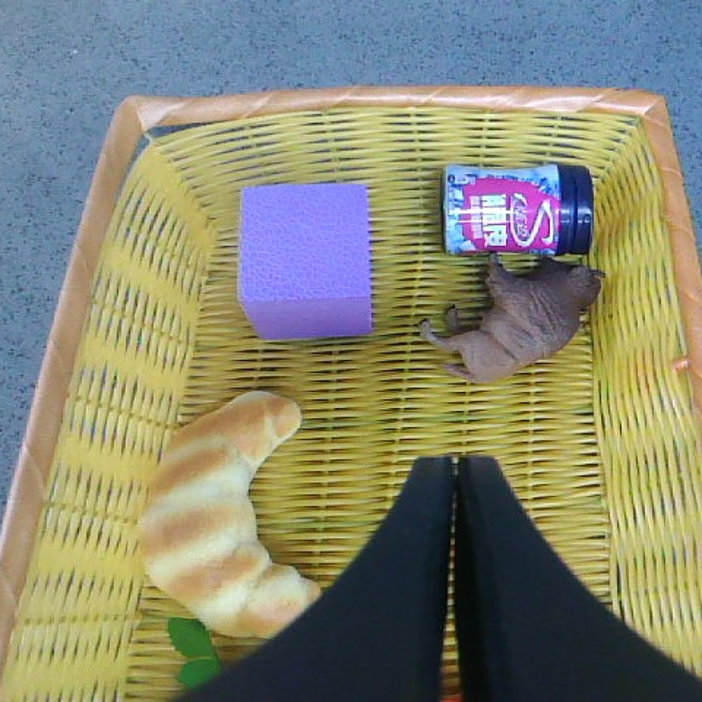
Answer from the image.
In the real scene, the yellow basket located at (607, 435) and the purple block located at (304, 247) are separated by 7 inches, point to point.
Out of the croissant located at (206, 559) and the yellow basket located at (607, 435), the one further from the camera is the yellow basket.
